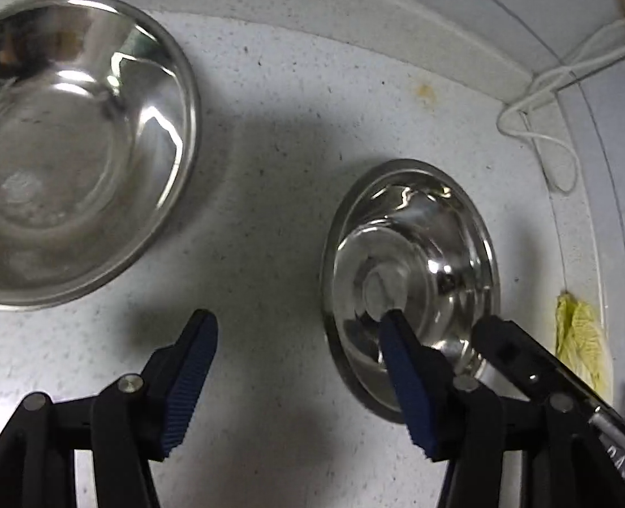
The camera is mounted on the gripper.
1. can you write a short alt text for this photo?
a robot gripper reaches over a speckled white counter with two shiny metal bowls on it.
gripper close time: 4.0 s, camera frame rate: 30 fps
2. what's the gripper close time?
4.0 s
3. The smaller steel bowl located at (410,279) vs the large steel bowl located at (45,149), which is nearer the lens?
large steel bowl
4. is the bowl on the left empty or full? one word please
empty
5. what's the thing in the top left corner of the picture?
a shiny metal bowl
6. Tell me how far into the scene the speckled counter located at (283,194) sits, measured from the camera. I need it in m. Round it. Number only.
0.15
